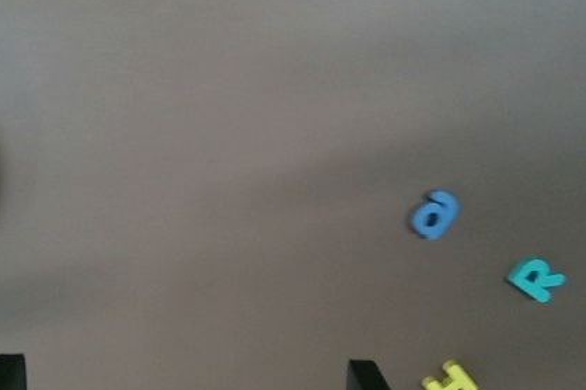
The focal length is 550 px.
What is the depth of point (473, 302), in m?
0.409
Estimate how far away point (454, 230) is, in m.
0.394
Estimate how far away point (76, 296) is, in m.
0.386
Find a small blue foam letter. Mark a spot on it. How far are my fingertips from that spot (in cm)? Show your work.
Where the fingertips would meet: at (187, 385), depth ≈ 16.4 cm
Small blue foam letter: at (431, 219), depth ≈ 39.1 cm
Forward = object depth - fingertip depth = 39.1 - 16.4 = 22.7 cm
Right of the fingertips ≈ 16.1 cm
Down from the fingertips ≈ -3.4 cm
Distance = √(forward² + right² + down²) = √(22.7² + 16.1² + (-3.4)²) = 28.0 cm
